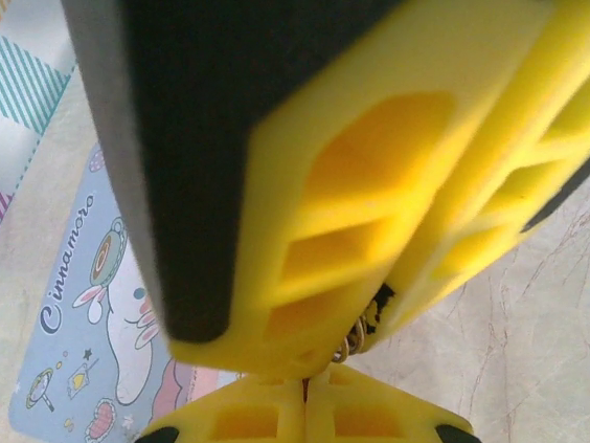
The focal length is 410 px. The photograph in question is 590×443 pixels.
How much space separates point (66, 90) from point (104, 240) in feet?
1.287

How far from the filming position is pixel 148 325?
0.185m

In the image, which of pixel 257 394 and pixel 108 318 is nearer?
pixel 257 394

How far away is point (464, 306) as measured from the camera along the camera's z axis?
0.615 ft

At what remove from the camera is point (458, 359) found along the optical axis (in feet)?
0.593

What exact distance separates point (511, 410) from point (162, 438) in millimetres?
156

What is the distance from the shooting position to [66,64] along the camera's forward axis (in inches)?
21.96

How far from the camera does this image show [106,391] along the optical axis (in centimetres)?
18.4

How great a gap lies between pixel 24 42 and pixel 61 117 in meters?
0.113

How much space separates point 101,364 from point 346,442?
0.553 ft

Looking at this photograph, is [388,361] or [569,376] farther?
[388,361]

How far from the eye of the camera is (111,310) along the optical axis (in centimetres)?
20.2

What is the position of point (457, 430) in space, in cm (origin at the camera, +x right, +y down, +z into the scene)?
(2.5, 3.2, 6.1)

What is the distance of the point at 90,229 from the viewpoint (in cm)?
23.5

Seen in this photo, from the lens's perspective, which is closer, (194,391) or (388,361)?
(194,391)

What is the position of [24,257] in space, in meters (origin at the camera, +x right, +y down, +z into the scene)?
(-0.279, 0.037, 0.425)

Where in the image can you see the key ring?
(356, 338)

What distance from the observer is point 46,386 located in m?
0.206
